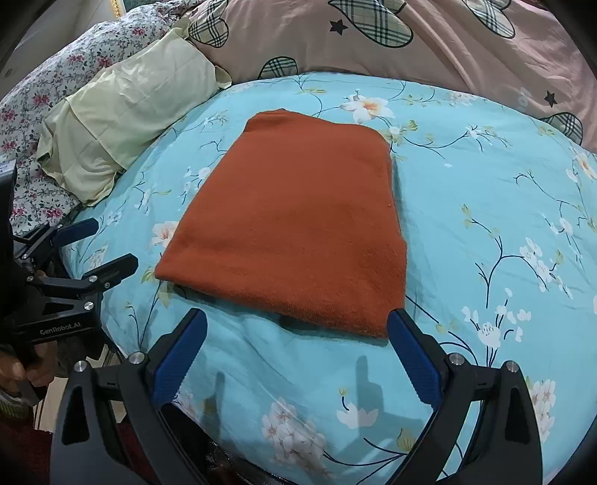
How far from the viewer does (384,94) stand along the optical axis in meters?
0.382

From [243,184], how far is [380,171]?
155 mm

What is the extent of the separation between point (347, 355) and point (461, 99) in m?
0.542

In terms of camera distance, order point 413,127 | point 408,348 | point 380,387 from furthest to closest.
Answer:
point 413,127, point 380,387, point 408,348

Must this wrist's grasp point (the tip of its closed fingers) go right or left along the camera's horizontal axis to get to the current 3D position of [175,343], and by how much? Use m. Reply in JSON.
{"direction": "left", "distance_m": 0.052}

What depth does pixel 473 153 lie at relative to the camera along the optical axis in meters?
0.253

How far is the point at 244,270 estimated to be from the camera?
18.8 centimetres

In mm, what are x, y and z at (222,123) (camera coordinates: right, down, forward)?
(-165, -276, 449)

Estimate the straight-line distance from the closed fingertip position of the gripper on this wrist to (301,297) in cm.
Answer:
3.5

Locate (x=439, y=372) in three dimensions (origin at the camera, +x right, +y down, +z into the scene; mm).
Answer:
(51, 45, 61)

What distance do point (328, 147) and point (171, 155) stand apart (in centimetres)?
36.0

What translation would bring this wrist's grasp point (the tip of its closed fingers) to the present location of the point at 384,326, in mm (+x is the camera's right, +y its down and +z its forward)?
(59, 18, 11)

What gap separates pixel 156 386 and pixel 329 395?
11.7 cm

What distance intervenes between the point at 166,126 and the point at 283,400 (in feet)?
2.241

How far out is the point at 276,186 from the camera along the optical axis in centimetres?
23.5

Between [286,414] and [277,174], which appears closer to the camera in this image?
[286,414]

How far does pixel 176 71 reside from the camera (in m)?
0.445

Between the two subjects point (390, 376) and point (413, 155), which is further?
point (413, 155)

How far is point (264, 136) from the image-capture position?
0.318 meters

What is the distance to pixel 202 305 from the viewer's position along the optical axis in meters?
0.202

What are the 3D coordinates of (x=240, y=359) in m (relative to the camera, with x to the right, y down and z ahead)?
(-0.047, 0.094, 0.171)

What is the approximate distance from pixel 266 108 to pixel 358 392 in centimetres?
51.2

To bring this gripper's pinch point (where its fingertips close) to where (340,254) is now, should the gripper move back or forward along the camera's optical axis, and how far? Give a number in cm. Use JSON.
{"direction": "forward", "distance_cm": 4.8}

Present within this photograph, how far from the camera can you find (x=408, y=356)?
0.086m

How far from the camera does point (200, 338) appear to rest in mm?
106

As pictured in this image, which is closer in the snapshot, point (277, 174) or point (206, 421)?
point (206, 421)

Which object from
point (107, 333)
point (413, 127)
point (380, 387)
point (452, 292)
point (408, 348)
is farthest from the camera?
point (413, 127)
